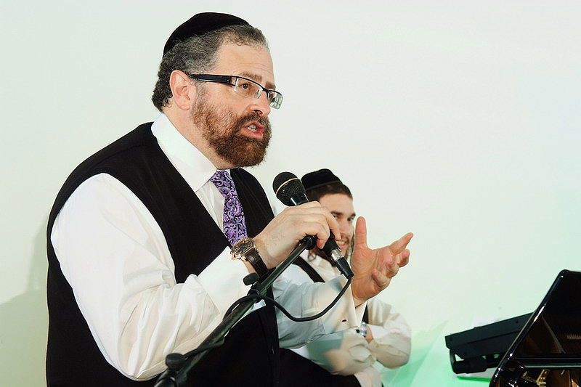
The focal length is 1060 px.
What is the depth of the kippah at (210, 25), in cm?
184.0
